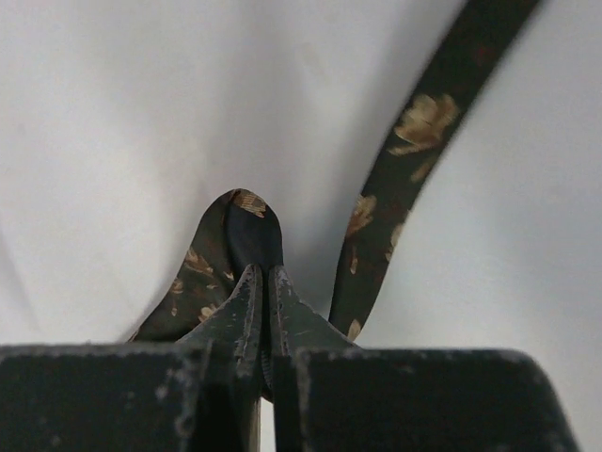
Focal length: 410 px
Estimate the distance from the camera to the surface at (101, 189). The depth is 0.278 m.
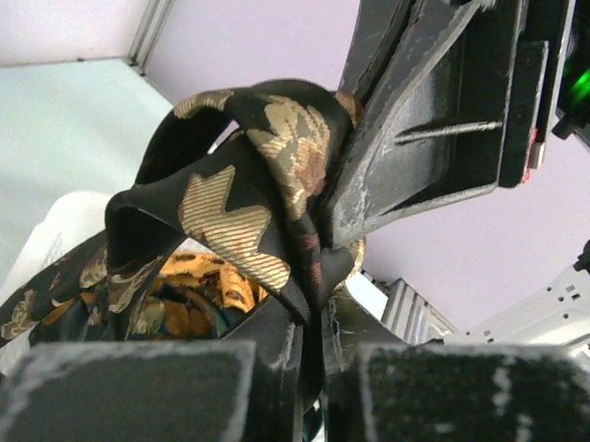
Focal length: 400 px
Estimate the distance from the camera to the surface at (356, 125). The depth is 0.109 m.
